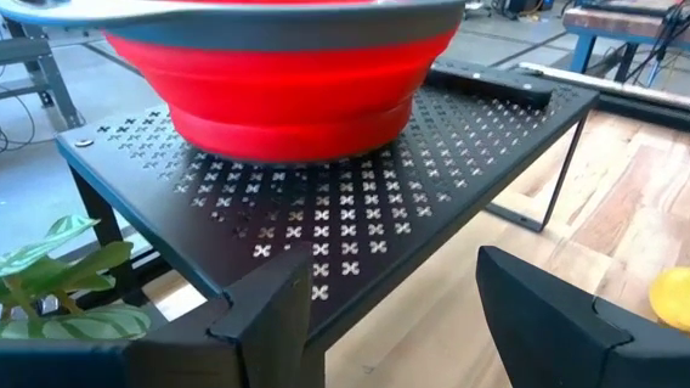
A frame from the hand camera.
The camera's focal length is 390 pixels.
Check whether the spot at pixel (203, 229) lies at a greater depth than the spot at pixel (662, 34). True or false?

False.

The spot at pixel (389, 150) and the spot at pixel (561, 39): which is further from the camera?

The spot at pixel (561, 39).

Which of the spot at pixel (597, 151) or the spot at pixel (317, 90) is the shorter distance from the camera?

The spot at pixel (317, 90).

For this image, is the spot at pixel (23, 6) less than 0.062 m away from the camera? True or false?

False.

How far is the spot at pixel (317, 90) away from the spot at pixel (203, 229), in meters?

Approximately 0.077 m.

